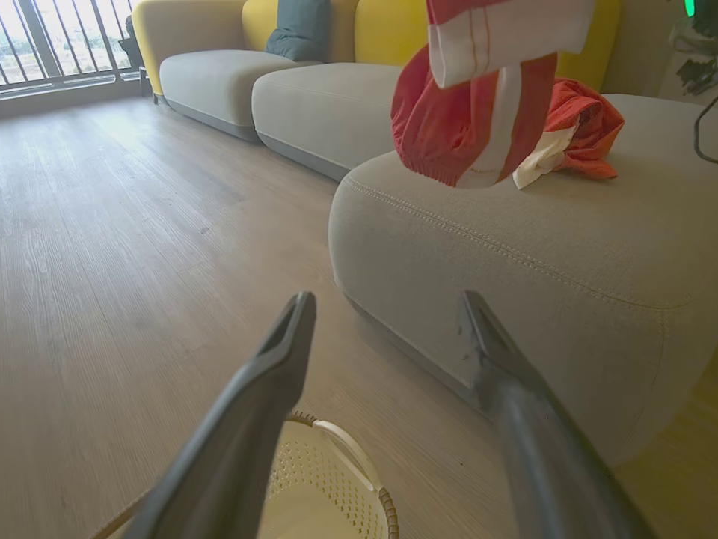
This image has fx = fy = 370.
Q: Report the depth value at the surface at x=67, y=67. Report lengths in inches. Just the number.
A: 115
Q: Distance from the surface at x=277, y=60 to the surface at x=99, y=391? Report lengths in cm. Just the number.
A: 167
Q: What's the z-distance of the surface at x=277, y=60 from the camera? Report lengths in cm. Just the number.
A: 182
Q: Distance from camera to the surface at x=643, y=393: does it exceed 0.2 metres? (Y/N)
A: Y
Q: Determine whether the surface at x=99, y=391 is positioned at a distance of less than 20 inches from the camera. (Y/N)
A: N
